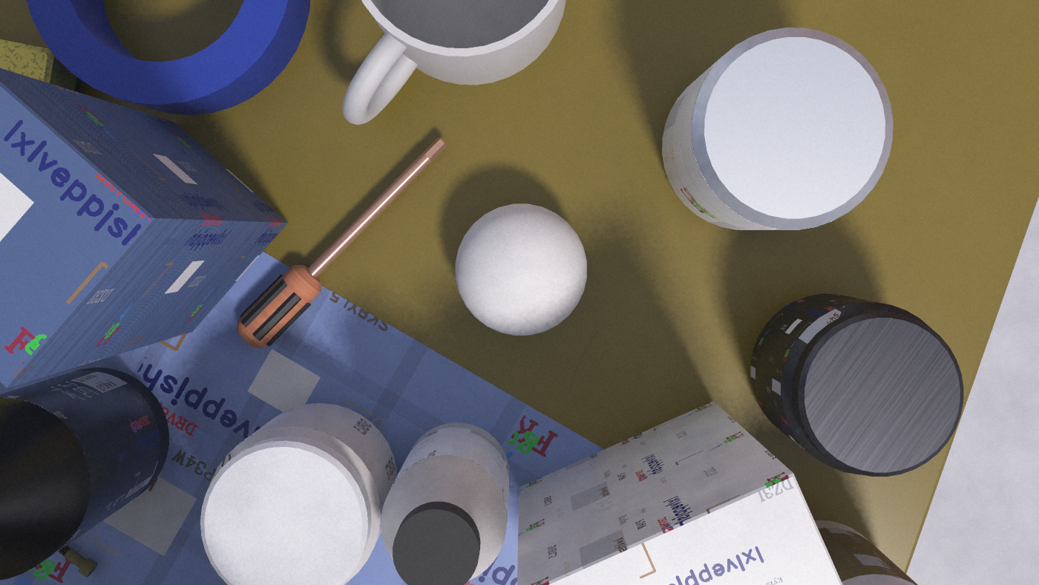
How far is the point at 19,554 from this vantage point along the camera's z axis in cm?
44.8

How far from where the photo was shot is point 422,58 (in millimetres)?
511

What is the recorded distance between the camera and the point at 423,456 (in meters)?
0.504

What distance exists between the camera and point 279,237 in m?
0.578

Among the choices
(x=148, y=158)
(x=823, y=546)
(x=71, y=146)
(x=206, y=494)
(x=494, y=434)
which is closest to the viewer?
(x=71, y=146)

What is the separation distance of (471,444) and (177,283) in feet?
0.459

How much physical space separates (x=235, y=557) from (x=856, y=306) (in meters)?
0.260

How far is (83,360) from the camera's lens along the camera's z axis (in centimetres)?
43.1

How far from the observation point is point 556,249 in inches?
20.77

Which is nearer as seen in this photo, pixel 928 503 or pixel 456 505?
pixel 456 505

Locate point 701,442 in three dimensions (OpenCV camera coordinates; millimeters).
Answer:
(72, 59, 508)

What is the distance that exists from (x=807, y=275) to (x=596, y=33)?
0.475ft

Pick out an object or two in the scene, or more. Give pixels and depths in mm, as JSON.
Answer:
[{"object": "box", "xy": [110, 229], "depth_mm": 368}, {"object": "jar", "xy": [858, 384], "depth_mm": 485}]

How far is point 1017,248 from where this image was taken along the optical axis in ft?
1.895

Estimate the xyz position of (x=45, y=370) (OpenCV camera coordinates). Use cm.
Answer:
(-14.6, 2.4, 39.5)

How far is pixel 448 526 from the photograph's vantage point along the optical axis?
0.441 meters

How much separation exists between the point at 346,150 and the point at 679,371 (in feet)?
0.592

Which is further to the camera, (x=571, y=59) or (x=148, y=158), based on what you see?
(x=571, y=59)
